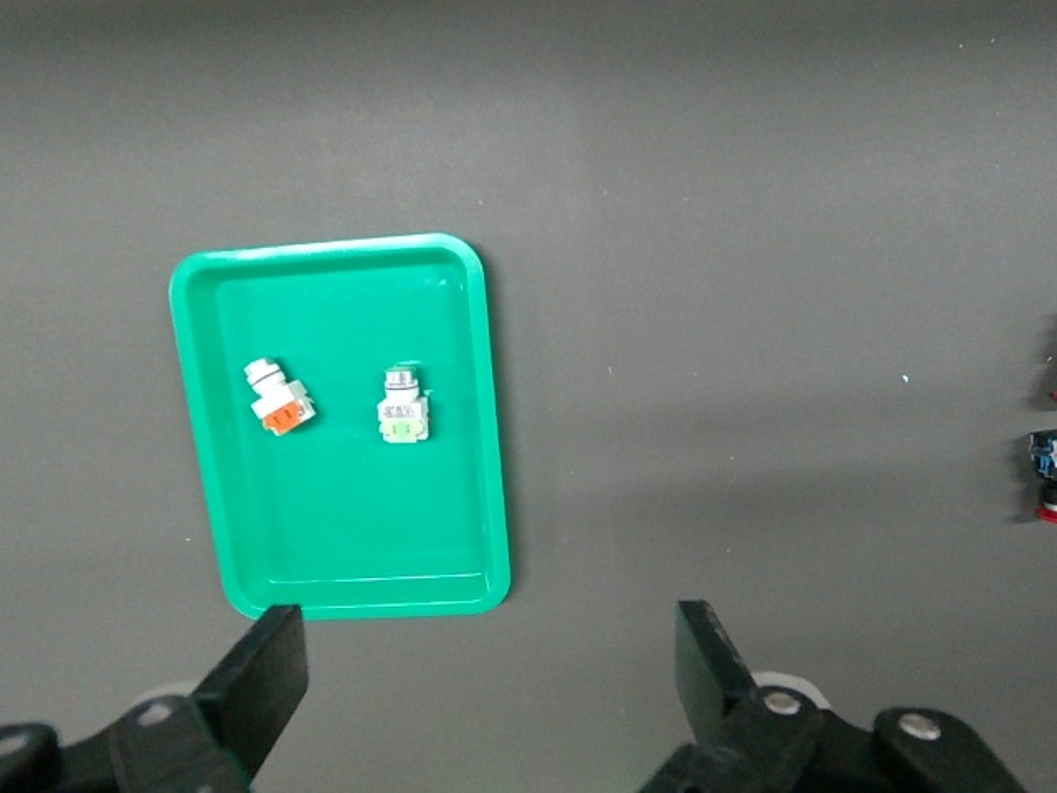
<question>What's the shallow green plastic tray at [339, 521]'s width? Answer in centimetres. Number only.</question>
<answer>26.4</answer>
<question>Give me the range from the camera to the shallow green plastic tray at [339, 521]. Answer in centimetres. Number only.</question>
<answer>59.0</answer>
